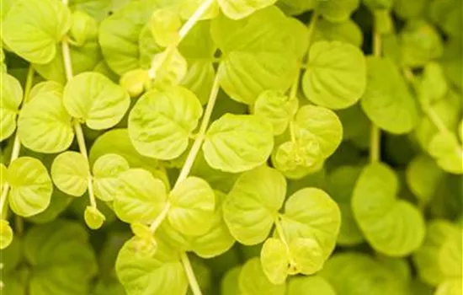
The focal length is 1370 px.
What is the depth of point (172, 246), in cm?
42.8
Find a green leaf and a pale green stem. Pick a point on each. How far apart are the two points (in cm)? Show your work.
Green leaf: pixel (258, 53), depth ≈ 43.6 cm
Pale green stem: pixel (192, 151), depth ≈ 41.9 cm
Difference across the image ≈ 3.7 cm
Depth difference = 43.6 - 41.9 = 1.7 cm
Distance = √(difference across the image² + depth difference²) = √(3.7² + 1.7²) = 4.1 cm
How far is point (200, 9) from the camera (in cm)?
41.7
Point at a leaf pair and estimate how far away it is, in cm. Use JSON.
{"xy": [291, 225], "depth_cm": 43.0}
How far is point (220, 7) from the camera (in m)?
0.42
